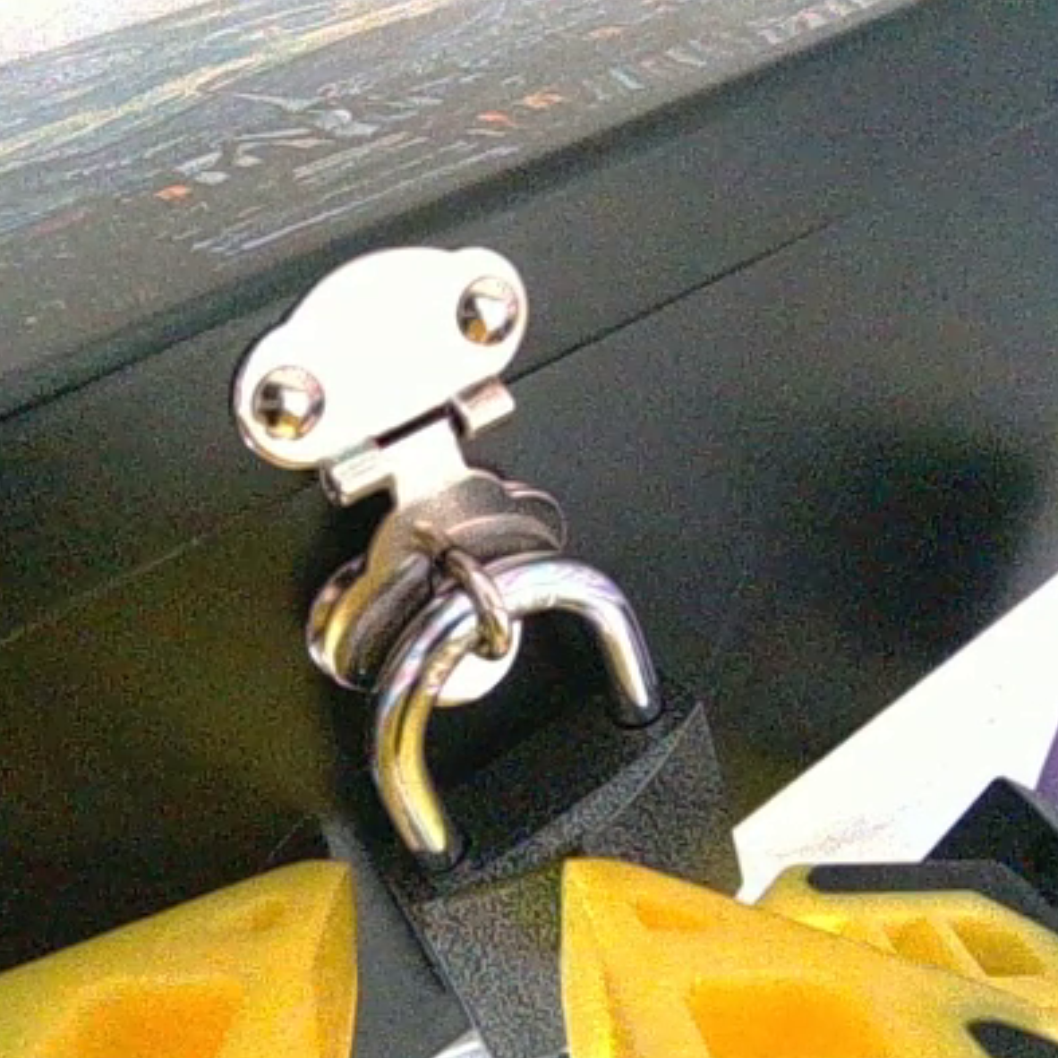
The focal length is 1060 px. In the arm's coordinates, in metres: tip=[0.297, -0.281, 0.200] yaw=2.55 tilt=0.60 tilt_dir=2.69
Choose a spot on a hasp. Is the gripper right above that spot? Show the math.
Hasp: at (385, 366)
Where the gripper would land: (458, 915)
Gap right in the image ≈ -0.006 m
Gap up in the image ≈ 0.050 m
Image right, in the arm's axes = (cos(yaw), sin(yaw)) = (cos(2.55), sin(2.55)) = (-0.830, 0.558)
Image up, in the arm's axes = (-sin(yaw), cos(yaw)) = (-0.558, -0.830)
Move = gap right * image right + gap up * image up = -0.006 * (-0.830, 0.558) + 0.050 * (-0.558, -0.830) = (-0.023, -0.045) m
Goal = tip + move = (0.297, -0.281) + (-0.023, -0.045) = (0.274, -0.326) m
Distance to move = sqrt((-0.023)^2 + (-0.045)^2) = 0.051 m
Lined up (within 0.02 m)? 0.051 >= 0.02, so no
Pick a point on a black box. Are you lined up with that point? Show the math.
Black box: at (868, 379)
Where the gripper would land: (458, 915)
Gap right in the image ≈ 0.051 m
Gap up in the image ≈ 0.040 m
Image right, in the arm's axes = (cos(yaw), sin(yaw)) = (cos(2.55), sin(2.55)) = (-0.830, 0.558)
Image up, in the arm's axes = (-sin(yaw), cos(yaw)) = (-0.558, -0.830)
Move = gap right * image right + gap up * image up = 0.051 * (-0.830, 0.558) + 0.040 * (-0.558, -0.830) = (-0.065, -0.005) m
Goal = tip + move = (0.297, -0.281) + (-0.065, -0.005) = (0.232, -0.286) m
Distance to move = sqrt((-0.065)^2 + (-0.005)^2) = 0.065 m
Lined up (within 0.02 m)? 0.065 >= 0.02, so no
